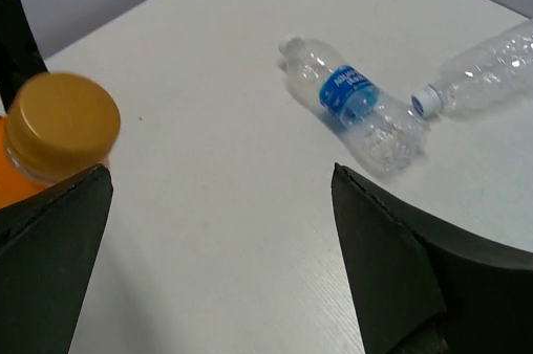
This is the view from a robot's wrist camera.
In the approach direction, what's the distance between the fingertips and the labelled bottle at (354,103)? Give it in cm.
23 cm

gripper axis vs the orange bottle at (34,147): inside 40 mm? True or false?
false

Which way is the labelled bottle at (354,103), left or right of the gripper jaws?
right

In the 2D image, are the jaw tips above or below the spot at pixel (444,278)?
above

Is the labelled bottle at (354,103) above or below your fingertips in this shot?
above

